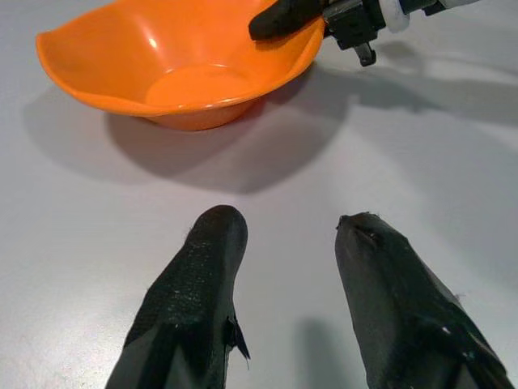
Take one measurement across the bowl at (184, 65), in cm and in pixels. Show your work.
Physical size ≈ 16.9 cm
Endpoints: (42, 65), (309, 65)
Size in pixels = 309 - 42 = 267 px
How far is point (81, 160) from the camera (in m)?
0.22
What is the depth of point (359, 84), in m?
0.27
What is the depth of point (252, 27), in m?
0.26
